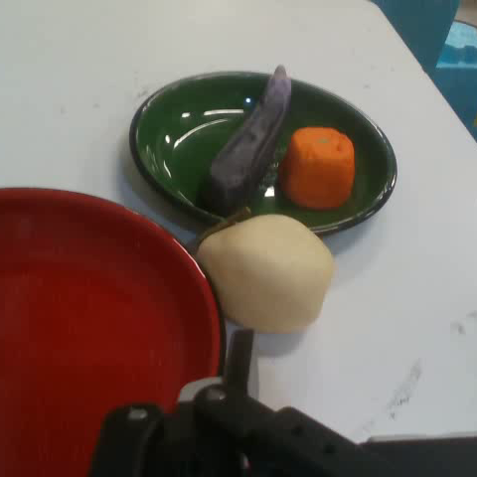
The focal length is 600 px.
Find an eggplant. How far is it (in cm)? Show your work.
Pixel: (238, 168)
Opposite edges: (236, 132), (274, 157)
Size in the image = √((274 − 236)² + (157 − 132)²) = 45 px
Actual size ≈ 3.7 cm
Depth = focal length × actual size / size in the image = 600 × 3.7 / 45 = 49.3 cm
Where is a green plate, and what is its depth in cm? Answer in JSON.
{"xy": [188, 119], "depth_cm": 55.0}
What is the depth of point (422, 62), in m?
1.27
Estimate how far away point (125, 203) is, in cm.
47.2
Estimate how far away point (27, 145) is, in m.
0.50
